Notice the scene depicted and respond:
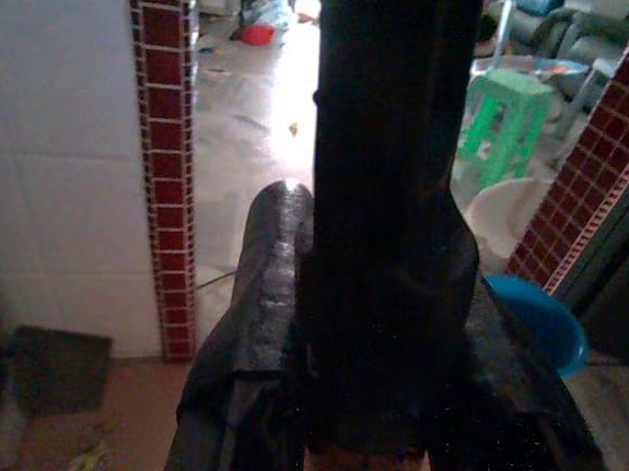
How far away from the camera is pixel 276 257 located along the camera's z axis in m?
0.070

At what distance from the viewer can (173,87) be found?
59.5 centimetres

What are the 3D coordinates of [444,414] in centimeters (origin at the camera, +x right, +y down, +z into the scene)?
(1.8, 2.5, 6.1)

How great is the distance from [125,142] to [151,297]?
1.096ft

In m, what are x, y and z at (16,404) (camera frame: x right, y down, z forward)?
(-0.527, 0.300, 0.805)

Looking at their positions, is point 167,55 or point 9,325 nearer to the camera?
point 167,55

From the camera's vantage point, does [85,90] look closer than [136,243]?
Yes

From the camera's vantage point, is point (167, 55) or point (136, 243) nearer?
point (167, 55)

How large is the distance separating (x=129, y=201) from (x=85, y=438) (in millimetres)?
464

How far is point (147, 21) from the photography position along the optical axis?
53.7cm

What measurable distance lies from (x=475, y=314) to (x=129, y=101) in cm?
62.7

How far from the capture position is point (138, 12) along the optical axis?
530 mm

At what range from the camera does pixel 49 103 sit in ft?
1.956

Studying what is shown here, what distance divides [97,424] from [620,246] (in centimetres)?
114.8

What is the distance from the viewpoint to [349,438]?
0.214 feet

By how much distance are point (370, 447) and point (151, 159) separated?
659mm

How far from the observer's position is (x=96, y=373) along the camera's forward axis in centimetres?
89.8

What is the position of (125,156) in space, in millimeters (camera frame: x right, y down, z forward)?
(-275, -115, 653)

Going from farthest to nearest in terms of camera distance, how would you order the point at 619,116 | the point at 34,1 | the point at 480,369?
the point at 619,116, the point at 34,1, the point at 480,369

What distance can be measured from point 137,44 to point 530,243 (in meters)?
1.016

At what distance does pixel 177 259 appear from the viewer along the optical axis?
797mm

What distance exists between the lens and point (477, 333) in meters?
0.060

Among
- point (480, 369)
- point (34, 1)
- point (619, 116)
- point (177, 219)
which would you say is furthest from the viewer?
point (619, 116)
